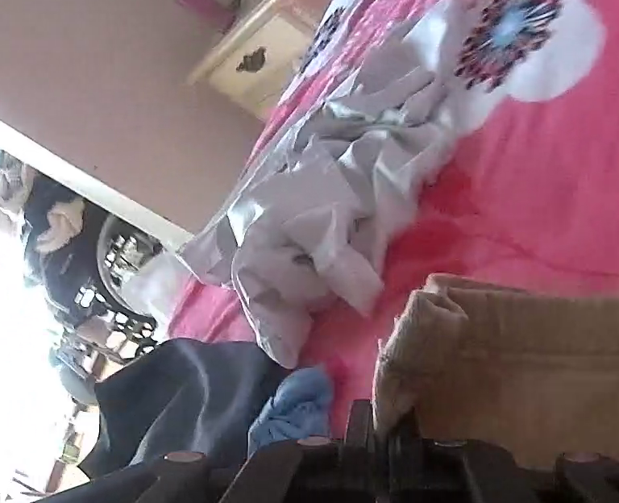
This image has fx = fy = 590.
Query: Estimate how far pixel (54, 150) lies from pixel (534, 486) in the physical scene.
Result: ~64.2 inches
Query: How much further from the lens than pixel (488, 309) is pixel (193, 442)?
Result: ~12.1 inches
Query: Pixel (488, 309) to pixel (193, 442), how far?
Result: ~14.1 inches
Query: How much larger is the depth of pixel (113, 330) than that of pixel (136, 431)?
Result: ~59.9 inches
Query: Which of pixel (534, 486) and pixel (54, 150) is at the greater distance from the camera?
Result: pixel (54, 150)
